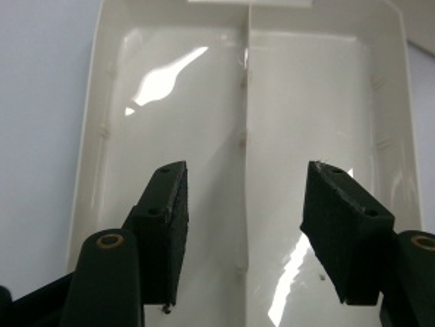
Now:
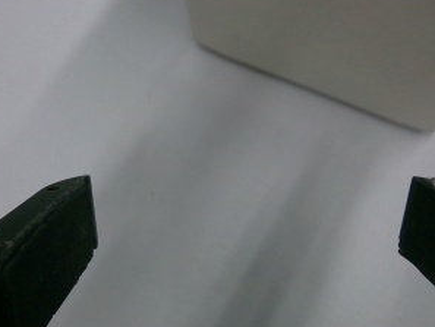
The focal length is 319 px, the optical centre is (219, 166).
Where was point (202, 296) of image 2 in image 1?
[257, 185]
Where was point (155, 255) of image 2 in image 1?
[218, 147]
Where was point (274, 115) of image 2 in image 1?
[334, 38]
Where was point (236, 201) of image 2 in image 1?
[293, 109]
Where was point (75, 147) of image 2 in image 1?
[147, 42]
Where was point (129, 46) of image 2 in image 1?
out of view
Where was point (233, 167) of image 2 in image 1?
[293, 80]
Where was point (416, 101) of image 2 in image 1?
out of view
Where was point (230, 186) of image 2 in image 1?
[289, 96]
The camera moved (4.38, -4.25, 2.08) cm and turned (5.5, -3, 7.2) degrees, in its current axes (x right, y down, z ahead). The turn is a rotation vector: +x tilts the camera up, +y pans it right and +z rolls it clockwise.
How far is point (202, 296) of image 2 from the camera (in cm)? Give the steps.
Same point in image 1: (257, 185)
Lens distortion: small
Without the rotation = (257, 185) rotated by (-5.5, 3, -7.2) degrees = (279, 210)
Disparity in y = 210 − 296 = -86 px
Pixels from centre = 210 − 166 = 44 px
Depth = (focal length × move down − pixels from centre × move ahead) ÷ disparity = (319 × (-4.25) − 44 × 2.08) ÷ (-86) = (-1355.75 − 91.52) ÷ (-86) = -1447.27 ÷ (-86) = 16.8 cm
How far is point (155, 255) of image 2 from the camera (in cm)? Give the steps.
Same point in image 1: (218, 147)
Lens distortion: small
Without the rotation = (218, 147) rotated by (-5.5, 3, -7.2) degrees = (234, 177)
Disparity in x = 234 − 155 = 79 px
Pixels from centre = 234 − 219 = 15 px
Depth = (focal length × move right − pixels from centre × move ahead) ÷ disparity = (319 × 4.38 − 15 × 2.08) ÷ 79 = (1397.22 − 31.2) ÷ 79 = 1366.02 ÷ 79 = 17.3 cm
